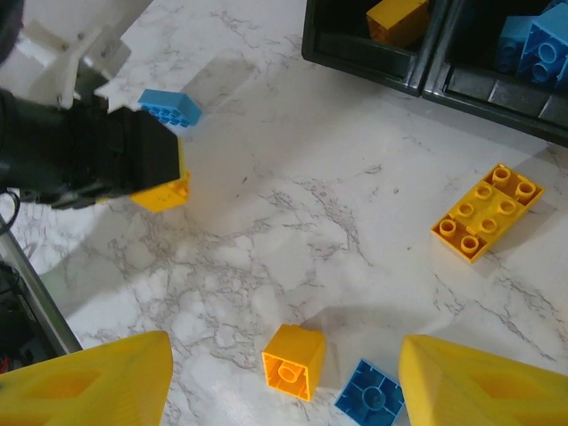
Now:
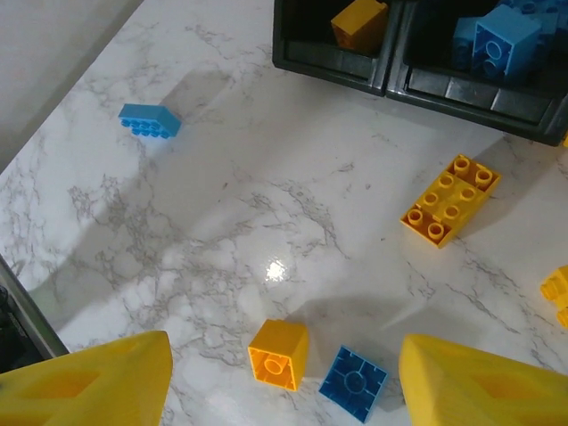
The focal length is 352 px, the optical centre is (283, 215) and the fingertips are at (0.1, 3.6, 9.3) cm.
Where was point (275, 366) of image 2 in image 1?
[289, 374]
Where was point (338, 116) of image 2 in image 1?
[367, 114]
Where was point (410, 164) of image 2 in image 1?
[443, 170]
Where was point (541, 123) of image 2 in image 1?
out of view
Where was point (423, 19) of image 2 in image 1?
[471, 15]
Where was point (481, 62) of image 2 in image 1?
[530, 66]
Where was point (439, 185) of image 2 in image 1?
[475, 196]
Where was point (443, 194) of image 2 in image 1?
[479, 206]
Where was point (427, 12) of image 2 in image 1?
[475, 8]
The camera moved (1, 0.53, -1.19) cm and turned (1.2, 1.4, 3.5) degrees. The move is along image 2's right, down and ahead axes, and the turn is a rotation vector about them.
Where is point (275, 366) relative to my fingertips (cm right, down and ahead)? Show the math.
Match in image 1: (289, 374)
Lens distortion: small
Without the rotation = (289, 374) rotated by (-1.2, -1.4, -3.5) degrees = (290, 382)
Shift in y = 382 − 366 = 16 px
Pixels from centre = 382 − 215 = 167 px
Depth = (focal length × move down − pixels from centre × move ahead) ÷ shift = (352 × 0.53 − 167 × (-1.19)) ÷ 16 = (186.56 − (-198.73)) ÷ 16 = 385.29 ÷ 16 = 24.1 cm
Right of the camera = (x − centre x) × depth ÷ focal length = (275 − 283) × 24.1 ÷ 352 = -0.5 cm
Down from the camera = (y − centre y) × depth ÷ focal length = (366 − 215) × 24.1 ÷ 352 = 10.3 cm
Offset = (right, down, depth) − fingertips = (-0.5, 10.3, 24.1) − (0.1, 3.6, 9.3) = (-0.6, 6.7, 14.8) cm
Is that point where the fingertips would close? no
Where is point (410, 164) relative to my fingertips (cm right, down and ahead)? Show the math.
Match in image 1: (443, 170)
Lens distortion: small
Without the rotation = (443, 170) rotated by (-1.2, -1.4, -3.5) degrees = (430, 169)
Shift in x = 430 − 410 = 20 px
Pixels from centre = 430 − 283 = 147 px
Depth = (focal length × move right − pixels from centre × move ahead) ÷ shift = (352 × 1 − 147 × (-1.19)) ÷ 20 = (352 − (-174.93)) ÷ 20 = 526.93 ÷ 20 = 26.3 cm
Right of the camera = (x − centre x) × depth ÷ focal length = (410 − 283) × 26.3 ÷ 352 = 9.5 cm
Down from the camera = (y − centre y) × depth ÷ focal length = (164 − 215) × 26.3 ÷ 352 = -3.8 cm
Offset = (right, down, depth) − fingertips = (9.5, -3.8, 26.3) − (0.1, 3.6, 9.3) = (9.4, -7.4, 17.0) cm
Is that point where the fingertips would close? no
